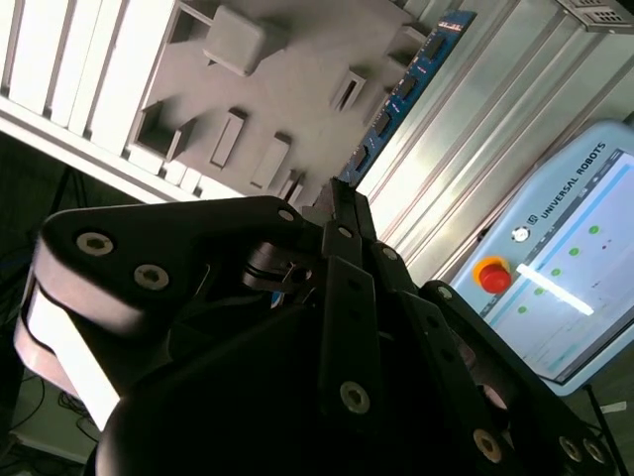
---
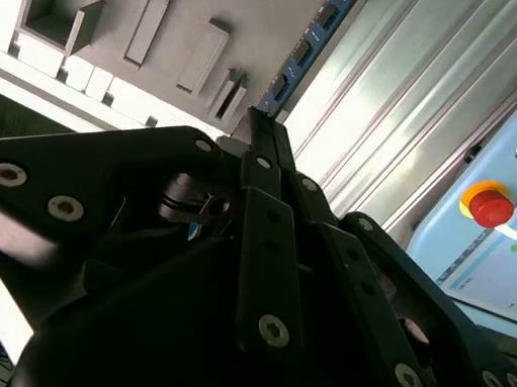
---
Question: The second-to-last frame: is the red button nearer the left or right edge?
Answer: right

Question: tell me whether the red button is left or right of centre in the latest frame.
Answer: right

